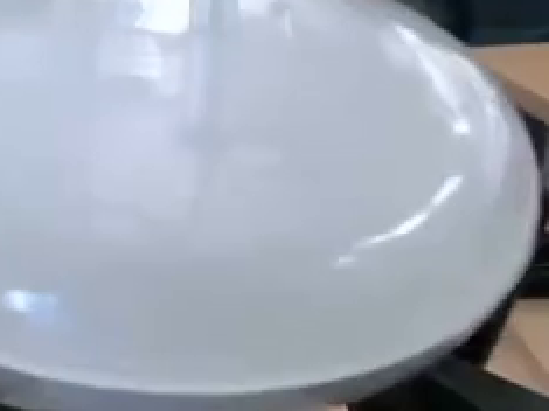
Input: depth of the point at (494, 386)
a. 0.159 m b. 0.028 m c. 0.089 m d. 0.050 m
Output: c
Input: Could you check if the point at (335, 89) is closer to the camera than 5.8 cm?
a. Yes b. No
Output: b
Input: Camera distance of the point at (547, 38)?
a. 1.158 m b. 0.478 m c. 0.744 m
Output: a
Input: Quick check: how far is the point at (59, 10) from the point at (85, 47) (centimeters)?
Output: 0.8 cm
